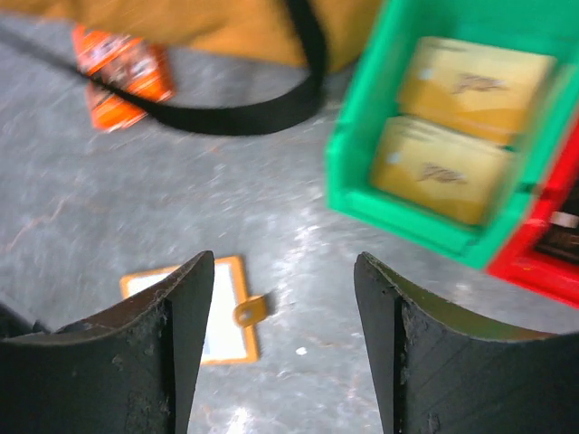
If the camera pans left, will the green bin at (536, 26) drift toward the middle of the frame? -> no
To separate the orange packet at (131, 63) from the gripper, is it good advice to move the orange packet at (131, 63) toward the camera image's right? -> no
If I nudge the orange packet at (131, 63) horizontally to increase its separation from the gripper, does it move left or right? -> left
